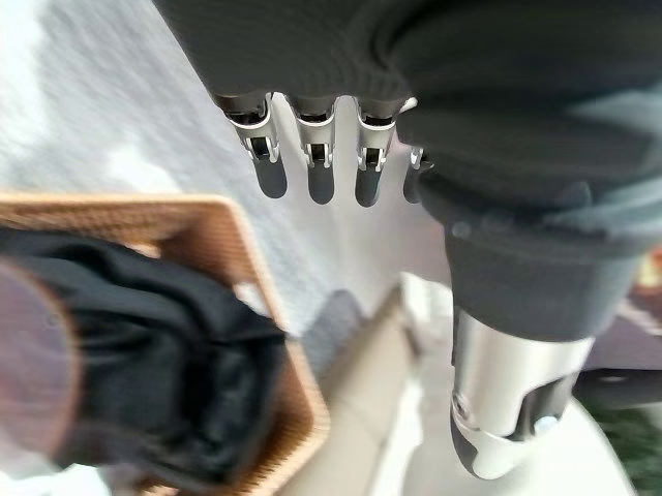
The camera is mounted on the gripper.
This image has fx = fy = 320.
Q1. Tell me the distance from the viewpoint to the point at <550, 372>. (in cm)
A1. Roughly 8.2 centimeters

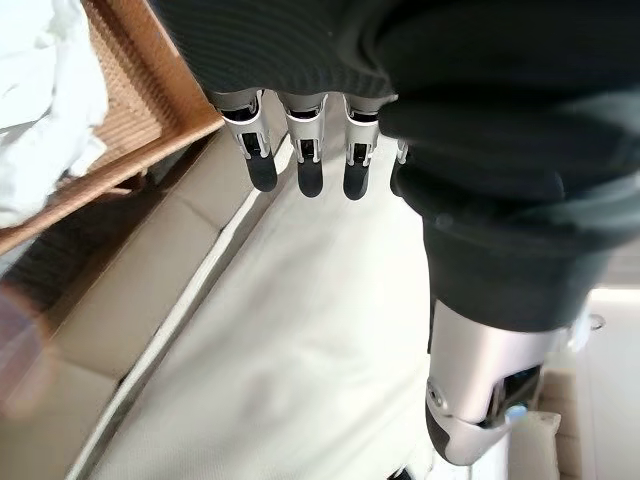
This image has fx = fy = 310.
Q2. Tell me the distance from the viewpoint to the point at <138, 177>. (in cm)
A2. Roughly 44.9 centimeters

